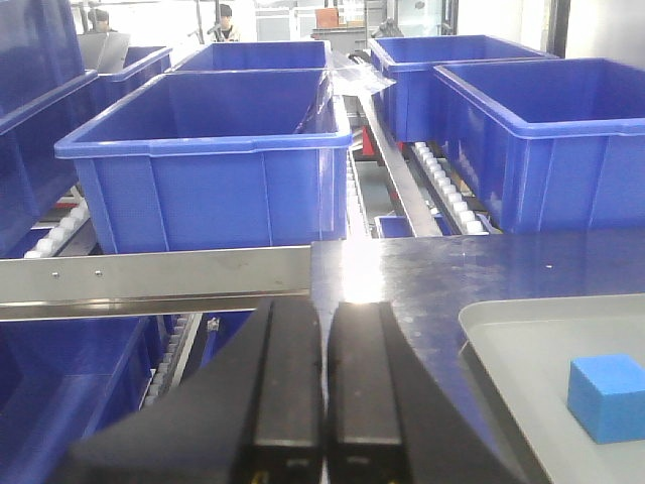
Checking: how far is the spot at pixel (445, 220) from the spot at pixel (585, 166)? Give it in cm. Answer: Approx. 23.8 centimeters
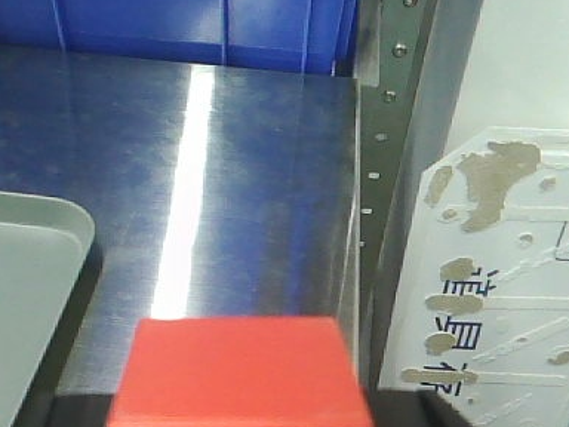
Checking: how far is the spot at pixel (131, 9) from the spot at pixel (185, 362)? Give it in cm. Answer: Approx. 52.2 centimeters
